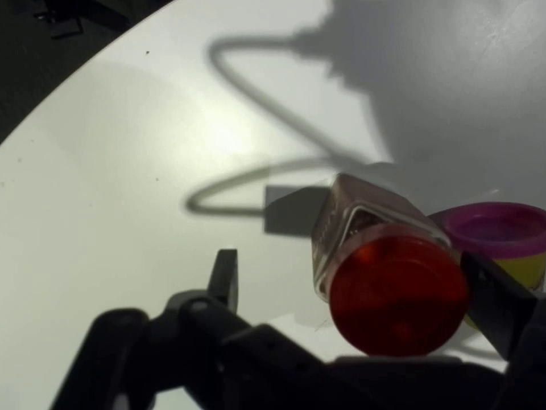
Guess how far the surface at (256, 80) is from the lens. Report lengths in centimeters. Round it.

approx. 22 centimeters

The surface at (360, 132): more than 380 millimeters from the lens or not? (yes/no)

no

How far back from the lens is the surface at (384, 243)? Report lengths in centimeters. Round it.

approx. 13 centimeters

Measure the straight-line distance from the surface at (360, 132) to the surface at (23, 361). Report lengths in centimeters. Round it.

approx. 26 centimeters

